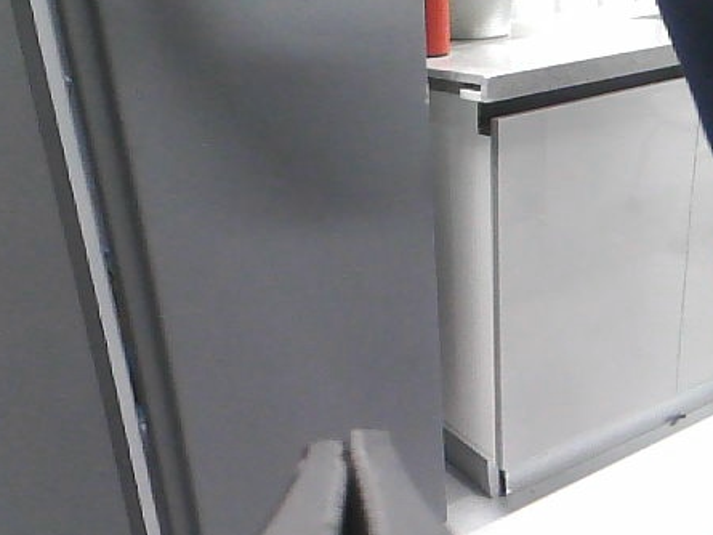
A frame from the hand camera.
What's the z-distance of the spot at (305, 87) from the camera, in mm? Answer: Estimated at 924 millimetres.
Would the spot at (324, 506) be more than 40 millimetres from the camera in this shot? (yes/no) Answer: Yes
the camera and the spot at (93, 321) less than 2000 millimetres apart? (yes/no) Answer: Yes
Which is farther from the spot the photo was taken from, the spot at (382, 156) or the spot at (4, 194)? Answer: I think the spot at (382, 156).
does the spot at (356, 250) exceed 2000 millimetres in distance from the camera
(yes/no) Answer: No
